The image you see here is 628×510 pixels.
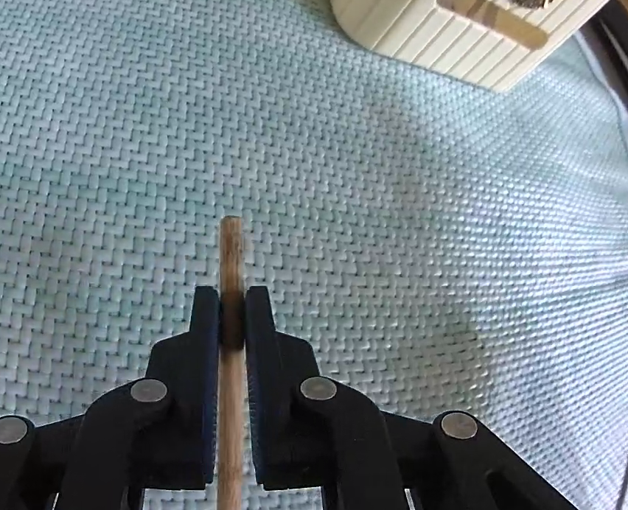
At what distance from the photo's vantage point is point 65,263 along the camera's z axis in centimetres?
14.6

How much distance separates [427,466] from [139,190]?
0.144 meters

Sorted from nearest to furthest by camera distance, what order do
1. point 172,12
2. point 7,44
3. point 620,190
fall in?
point 7,44
point 172,12
point 620,190

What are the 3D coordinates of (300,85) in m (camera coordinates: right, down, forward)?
(-0.005, -0.087, 0.223)

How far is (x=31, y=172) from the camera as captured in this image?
149mm

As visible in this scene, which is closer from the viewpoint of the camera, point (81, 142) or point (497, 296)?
point (81, 142)

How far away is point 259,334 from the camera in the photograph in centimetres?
9.8

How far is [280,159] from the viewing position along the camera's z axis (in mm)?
202

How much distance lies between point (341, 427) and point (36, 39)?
0.202 meters

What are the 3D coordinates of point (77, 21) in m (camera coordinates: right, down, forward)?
(-0.111, -0.111, 0.175)

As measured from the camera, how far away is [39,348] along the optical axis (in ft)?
0.440

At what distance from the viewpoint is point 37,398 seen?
0.129m

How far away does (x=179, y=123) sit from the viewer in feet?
0.602

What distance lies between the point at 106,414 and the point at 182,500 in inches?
3.80

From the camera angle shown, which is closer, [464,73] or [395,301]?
[395,301]

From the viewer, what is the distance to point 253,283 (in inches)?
7.01

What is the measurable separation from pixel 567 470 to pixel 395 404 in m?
0.153

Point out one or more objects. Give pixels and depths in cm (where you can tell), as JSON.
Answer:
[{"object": "wooden chopstick", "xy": [229, 256]}, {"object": "woven teal mat", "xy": [10, 65], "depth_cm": 15.3}]
